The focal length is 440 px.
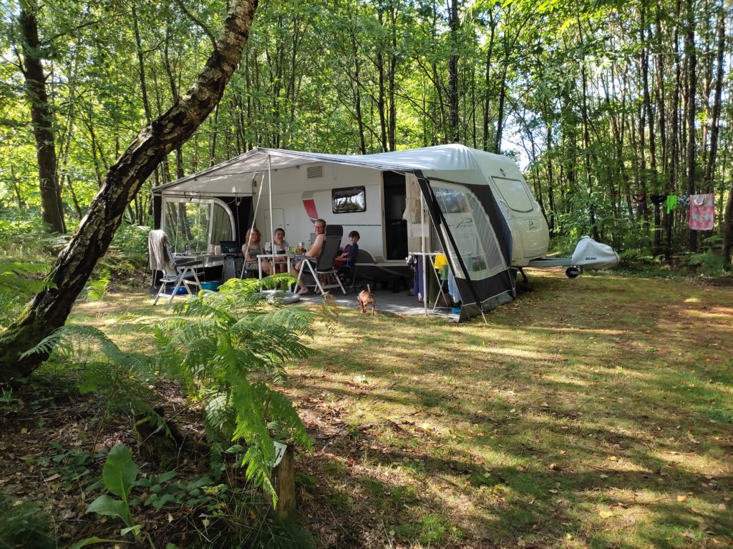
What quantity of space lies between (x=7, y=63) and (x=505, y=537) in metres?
11.2

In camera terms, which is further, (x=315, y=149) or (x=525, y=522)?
(x=315, y=149)

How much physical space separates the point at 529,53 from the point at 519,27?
0.66 m

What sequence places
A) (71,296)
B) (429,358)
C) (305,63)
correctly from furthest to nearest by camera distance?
(305,63) > (429,358) > (71,296)

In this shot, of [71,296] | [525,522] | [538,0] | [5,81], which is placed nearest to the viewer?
[525,522]

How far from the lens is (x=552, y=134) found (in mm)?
12383

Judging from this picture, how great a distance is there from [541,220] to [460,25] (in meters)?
5.60

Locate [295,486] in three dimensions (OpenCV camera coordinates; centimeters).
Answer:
(-33, 98, 204)

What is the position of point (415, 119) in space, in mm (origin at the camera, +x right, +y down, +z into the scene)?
(2088, -6600, 18781)

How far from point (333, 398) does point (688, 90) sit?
1023 cm

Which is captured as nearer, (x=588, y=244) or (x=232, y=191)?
(x=588, y=244)

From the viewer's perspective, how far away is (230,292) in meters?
2.50

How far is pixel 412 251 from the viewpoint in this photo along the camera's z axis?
7.67 m

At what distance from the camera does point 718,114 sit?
8125 millimetres

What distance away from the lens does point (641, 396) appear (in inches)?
128

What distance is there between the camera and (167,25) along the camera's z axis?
9273 millimetres

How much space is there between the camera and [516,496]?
2.12 m

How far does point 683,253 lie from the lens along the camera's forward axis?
9.56m

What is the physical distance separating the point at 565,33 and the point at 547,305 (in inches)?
366

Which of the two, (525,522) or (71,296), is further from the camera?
(71,296)

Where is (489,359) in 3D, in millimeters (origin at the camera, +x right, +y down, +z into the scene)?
(1158, 796, 4137)

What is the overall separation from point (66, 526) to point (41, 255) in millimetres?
8696

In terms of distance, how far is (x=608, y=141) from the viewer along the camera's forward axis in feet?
36.0
